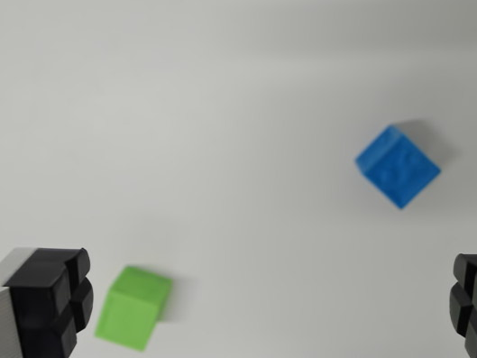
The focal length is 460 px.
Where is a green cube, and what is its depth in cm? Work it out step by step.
Position in the image: (133, 307)
Endpoints: (106, 297), (160, 318)
Apparent size = sqrt((160 - 106)^2 + (318 - 297)^2) = 58 px
Real size ≈ 5.5 cm
Depth = focal length * real size / apparent size = 460 * 5.5 / 58 = 43.6 cm
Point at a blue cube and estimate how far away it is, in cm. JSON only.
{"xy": [398, 166], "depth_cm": 40.7}
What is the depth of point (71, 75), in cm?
44.5
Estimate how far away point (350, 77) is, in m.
0.45
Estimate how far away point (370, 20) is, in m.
0.43
